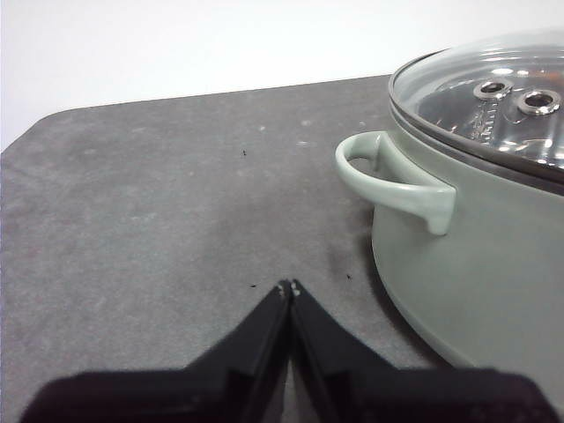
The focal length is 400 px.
more distant: the lid seen at [493, 97] or point [259, 404] - the lid seen at [493, 97]
point [411, 95] distance from viewpoint - 0.244m
line length the lid seen at [493, 97] to point [411, 95] - 0.059m
distance from camera to point [414, 18] - 0.712m
